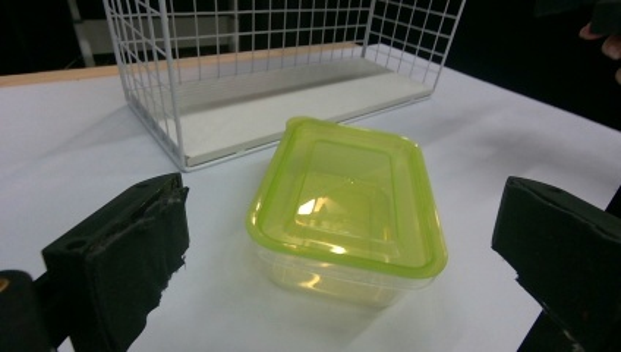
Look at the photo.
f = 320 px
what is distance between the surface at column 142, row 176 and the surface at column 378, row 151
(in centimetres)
Around 20.2 cm.
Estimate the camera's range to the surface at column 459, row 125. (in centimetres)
42.5 cm, roughly.
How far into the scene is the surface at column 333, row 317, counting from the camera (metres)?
Somewhere near 0.186 m.
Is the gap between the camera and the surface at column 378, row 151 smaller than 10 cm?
No.
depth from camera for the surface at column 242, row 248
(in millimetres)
I'd say 219 mm.
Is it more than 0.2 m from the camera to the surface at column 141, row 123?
Yes.
